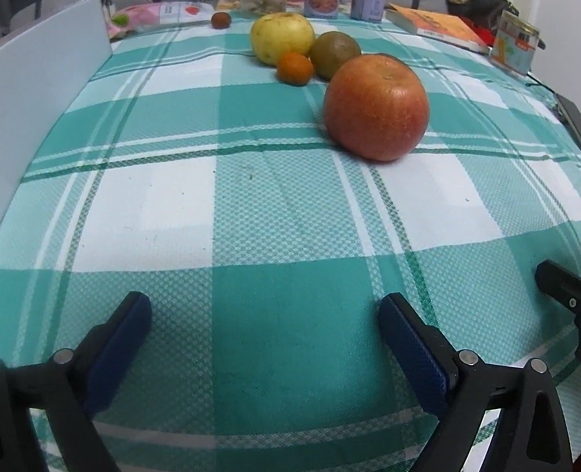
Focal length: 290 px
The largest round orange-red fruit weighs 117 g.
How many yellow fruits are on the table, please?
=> Just one
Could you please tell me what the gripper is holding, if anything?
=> The gripper is not holding anything.
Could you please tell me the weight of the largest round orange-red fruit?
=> The largest round orange-red fruit weighs 117 g.
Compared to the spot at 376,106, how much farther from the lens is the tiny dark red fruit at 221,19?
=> 0.193 m.
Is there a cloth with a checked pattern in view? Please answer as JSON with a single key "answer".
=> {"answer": "yes"}
